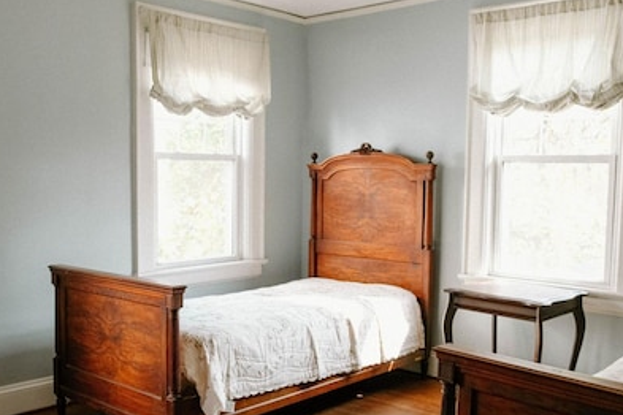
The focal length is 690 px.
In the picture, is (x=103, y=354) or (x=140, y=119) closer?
(x=103, y=354)

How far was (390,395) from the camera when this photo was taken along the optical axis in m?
4.31

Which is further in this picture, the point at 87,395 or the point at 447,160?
the point at 447,160

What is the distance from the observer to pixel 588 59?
393 centimetres

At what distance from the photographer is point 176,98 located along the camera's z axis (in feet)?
14.6

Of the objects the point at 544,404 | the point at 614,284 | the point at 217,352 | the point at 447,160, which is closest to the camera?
the point at 544,404

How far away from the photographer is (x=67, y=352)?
12.1 ft

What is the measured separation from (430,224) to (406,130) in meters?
0.69

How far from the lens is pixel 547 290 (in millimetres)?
3998

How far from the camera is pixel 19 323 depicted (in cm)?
385

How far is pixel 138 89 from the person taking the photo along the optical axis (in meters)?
4.33

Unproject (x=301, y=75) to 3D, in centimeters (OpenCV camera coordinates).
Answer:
(-7, -102, 543)

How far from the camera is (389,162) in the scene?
15.7 ft

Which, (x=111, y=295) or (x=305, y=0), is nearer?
(x=111, y=295)

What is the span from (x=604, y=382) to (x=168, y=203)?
11.0 feet

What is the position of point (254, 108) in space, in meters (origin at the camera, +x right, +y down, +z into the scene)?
(-0.40, -0.70, 4.95)

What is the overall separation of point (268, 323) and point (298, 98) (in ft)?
7.63

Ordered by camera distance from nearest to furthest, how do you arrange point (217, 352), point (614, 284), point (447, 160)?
point (217, 352), point (614, 284), point (447, 160)

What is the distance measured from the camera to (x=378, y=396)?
4263 mm

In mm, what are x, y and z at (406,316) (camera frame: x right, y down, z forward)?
(616, 704, 4435)

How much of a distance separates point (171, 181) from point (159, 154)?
0.21 m

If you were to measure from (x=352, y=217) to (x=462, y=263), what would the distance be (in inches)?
35.5

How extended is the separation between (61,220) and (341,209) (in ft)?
6.51
